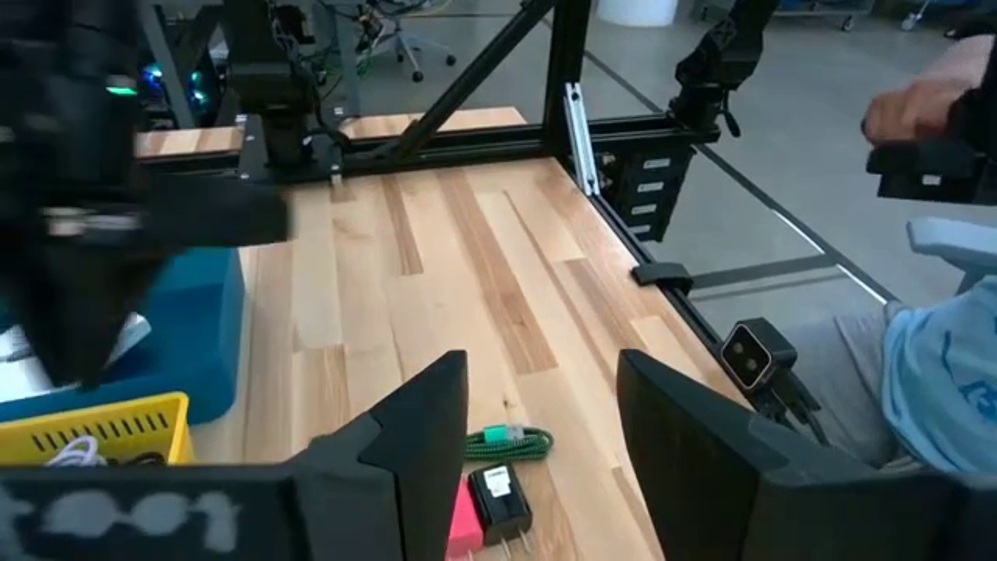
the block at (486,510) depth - 31.2 centimetres
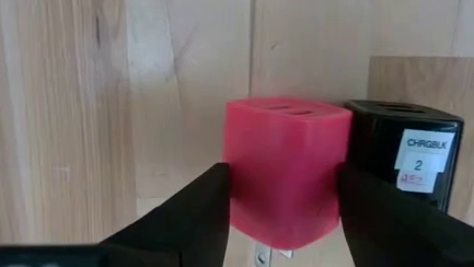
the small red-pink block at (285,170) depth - 9.5 centimetres
